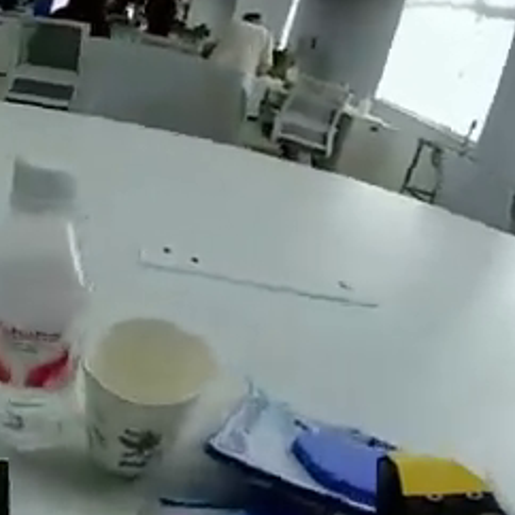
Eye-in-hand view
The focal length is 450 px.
The breadth of the white paper cup at column 147, row 367 is about 5.9 cm.
Judging by eye, the white paper cup at column 147, row 367 is 23.2 cm from the camera.
